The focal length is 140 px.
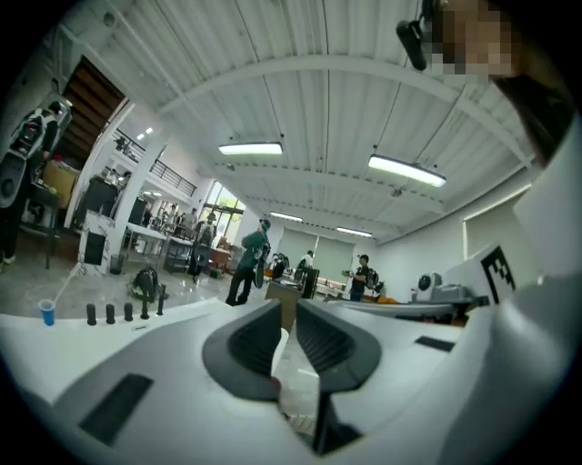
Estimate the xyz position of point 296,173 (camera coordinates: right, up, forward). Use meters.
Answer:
(0.174, 1.148, 2.601)

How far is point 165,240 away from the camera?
2.10 m

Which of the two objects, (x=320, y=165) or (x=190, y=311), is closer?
(x=190, y=311)

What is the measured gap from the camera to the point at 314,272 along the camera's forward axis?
11.027 feet

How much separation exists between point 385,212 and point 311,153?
2.44 metres

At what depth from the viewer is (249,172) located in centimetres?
285.2

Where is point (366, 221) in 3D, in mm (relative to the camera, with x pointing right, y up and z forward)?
(2391, 315, 3870)

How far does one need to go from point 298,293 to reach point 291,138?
7.414ft

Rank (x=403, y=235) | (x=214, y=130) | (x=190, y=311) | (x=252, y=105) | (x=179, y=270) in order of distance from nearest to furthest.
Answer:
(x=190, y=311) < (x=252, y=105) < (x=214, y=130) < (x=179, y=270) < (x=403, y=235)

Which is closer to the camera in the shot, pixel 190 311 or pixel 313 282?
pixel 190 311

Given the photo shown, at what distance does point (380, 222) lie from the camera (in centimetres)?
365.8

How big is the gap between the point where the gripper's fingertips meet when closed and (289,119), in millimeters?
2139

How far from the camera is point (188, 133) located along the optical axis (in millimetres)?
2039

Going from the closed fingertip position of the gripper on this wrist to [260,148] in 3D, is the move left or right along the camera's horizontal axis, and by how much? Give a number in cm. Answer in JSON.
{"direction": "left", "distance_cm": 41.6}

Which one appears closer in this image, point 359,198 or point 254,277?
point 254,277

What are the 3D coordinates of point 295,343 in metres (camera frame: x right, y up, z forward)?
(0.093, -1.512, 1.531)

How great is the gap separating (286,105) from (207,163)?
2476mm

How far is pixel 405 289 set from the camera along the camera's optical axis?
2703 millimetres

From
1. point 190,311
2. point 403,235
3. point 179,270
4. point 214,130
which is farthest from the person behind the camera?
point 403,235

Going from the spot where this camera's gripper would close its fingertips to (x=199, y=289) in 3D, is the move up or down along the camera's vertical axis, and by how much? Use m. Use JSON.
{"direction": "down", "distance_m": 1.088}

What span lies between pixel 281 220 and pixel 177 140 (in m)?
3.50

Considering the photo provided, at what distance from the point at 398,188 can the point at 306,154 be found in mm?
1853

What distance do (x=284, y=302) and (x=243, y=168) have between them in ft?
9.35

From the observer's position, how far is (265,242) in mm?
2352

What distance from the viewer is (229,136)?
207.9 centimetres

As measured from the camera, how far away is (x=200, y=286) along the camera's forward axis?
7.991 ft

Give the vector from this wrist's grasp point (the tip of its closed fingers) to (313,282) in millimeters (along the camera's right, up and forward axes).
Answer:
(626, -1254, 3195)
